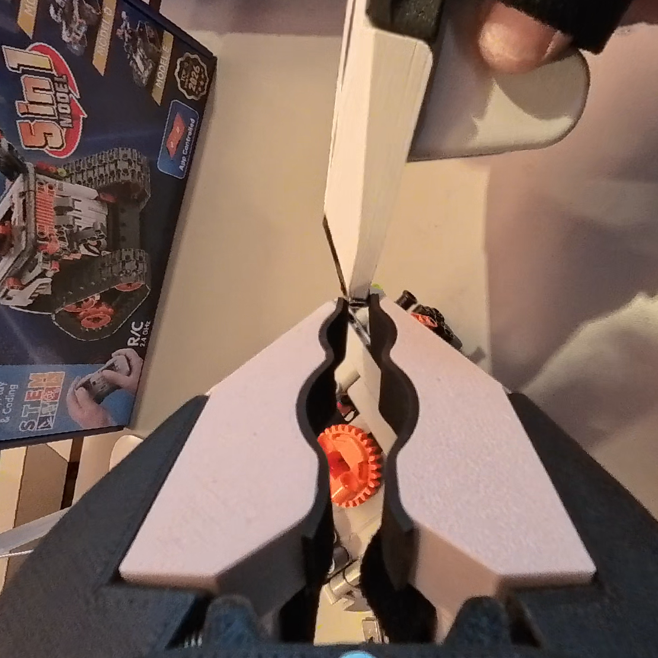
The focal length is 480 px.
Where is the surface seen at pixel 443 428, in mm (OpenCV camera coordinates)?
(21, 18, 84)

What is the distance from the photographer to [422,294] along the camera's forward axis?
268 mm

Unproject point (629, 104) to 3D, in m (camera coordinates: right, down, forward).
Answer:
(0.137, -0.100, 0.211)

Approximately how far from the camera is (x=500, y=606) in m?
0.056

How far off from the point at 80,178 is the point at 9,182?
43 mm

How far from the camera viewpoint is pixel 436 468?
0.077 m

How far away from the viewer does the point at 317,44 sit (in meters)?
0.331

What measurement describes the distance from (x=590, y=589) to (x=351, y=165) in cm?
9.6

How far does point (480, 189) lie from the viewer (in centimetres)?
25.2

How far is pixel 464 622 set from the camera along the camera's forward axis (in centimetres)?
5.4

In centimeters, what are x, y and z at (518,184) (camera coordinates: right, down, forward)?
(9.8, -7.2, 24.0)

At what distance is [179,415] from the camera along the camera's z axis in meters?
0.092

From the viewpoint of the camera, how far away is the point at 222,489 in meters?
0.076

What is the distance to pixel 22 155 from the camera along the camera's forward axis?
12.27 inches
